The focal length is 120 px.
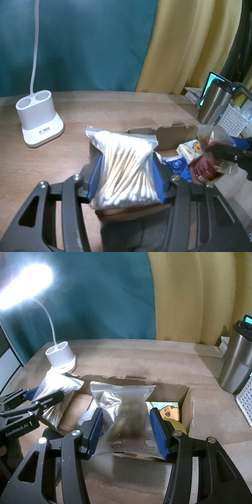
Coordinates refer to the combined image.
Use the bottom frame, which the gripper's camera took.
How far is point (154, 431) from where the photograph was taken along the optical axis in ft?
0.31

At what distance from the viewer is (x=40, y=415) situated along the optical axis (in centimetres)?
11.6

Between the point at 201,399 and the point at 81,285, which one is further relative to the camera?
the point at 81,285

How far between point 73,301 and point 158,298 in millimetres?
305

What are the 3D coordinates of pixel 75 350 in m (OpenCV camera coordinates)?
(-0.207, -0.114, 0.450)

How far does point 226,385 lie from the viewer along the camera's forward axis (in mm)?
212

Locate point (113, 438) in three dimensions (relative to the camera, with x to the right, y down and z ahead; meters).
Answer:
(-0.013, 0.060, 0.108)

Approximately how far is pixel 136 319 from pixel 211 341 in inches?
11.52

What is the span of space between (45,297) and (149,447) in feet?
1.99

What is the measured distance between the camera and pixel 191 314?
287mm

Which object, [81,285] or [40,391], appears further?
[81,285]

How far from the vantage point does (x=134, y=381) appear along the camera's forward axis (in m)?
0.20

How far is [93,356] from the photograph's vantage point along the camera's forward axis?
39.7 centimetres

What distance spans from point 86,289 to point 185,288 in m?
0.31

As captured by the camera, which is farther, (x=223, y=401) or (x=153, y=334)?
(x=153, y=334)

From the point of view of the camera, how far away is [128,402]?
4.38 inches

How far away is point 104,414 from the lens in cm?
11.1
